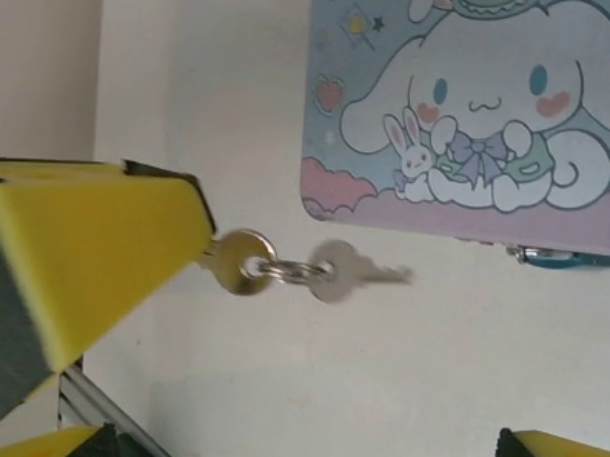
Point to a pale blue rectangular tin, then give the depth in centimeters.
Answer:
[549, 56], 16.6 centimeters

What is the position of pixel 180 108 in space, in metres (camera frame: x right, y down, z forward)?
(-0.104, -0.101, 0.508)

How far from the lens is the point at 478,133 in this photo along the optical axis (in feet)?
0.60

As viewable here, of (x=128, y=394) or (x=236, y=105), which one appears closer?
(x=236, y=105)

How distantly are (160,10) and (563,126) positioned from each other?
46.3cm

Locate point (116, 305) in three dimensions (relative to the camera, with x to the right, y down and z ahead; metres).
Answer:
(-0.035, 0.014, 0.111)

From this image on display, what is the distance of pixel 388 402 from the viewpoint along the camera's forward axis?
312 mm

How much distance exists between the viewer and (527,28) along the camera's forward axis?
0.561ft

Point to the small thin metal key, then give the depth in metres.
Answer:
(230,262), 0.127 metres

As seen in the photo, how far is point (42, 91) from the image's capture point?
0.71m

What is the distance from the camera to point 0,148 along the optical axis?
689 mm

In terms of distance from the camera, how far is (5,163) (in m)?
0.14

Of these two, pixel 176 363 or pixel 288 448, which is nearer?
pixel 288 448

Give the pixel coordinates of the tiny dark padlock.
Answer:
(559, 257)

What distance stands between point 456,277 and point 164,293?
319 millimetres

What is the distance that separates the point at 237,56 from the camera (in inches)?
17.27

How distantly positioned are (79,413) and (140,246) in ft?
2.19

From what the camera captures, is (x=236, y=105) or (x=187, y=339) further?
(x=187, y=339)

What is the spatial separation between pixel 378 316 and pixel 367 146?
12.5 centimetres

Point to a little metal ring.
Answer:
(279, 271)

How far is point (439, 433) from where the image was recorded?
28.5cm
